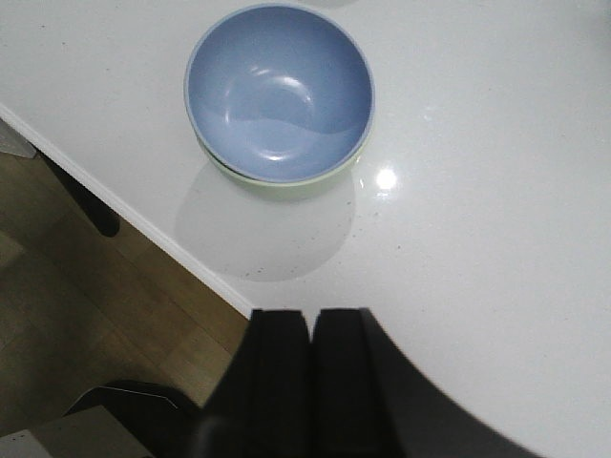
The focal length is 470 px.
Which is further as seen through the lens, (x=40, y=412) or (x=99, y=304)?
(x=99, y=304)

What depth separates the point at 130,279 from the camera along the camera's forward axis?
3.987 ft

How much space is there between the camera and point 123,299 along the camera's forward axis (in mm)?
1192

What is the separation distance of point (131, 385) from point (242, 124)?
0.917 m

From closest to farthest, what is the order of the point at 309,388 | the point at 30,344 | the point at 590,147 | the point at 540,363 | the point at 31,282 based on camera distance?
the point at 309,388, the point at 540,363, the point at 590,147, the point at 30,344, the point at 31,282

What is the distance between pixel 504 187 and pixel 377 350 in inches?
12.81

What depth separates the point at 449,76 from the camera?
1.428 ft

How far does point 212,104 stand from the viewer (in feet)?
1.176

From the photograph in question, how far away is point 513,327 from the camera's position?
32.7 centimetres

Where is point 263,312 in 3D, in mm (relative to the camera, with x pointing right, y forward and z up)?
(-9, 109, -22)

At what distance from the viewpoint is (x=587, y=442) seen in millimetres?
293

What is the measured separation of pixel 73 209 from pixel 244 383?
137.5 centimetres

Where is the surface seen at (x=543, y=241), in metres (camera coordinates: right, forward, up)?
(0.182, 0.357, -0.018)

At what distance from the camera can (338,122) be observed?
1.221 feet

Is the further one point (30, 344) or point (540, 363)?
point (30, 344)

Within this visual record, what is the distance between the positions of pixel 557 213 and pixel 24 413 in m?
1.168

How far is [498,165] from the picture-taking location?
0.389m

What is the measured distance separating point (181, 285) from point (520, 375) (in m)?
1.000

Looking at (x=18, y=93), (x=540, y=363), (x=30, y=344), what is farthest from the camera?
(x=30, y=344)

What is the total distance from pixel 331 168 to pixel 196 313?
0.941 meters

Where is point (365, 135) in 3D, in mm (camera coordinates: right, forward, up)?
(44, 327, 58)

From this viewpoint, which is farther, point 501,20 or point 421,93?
point 501,20

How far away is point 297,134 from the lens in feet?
1.270
